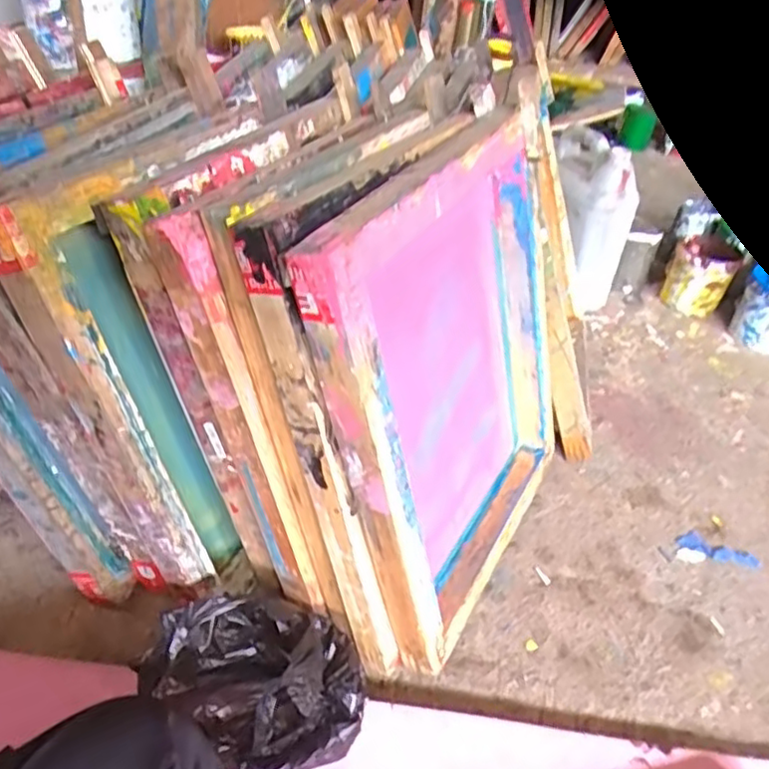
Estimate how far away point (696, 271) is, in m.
1.278
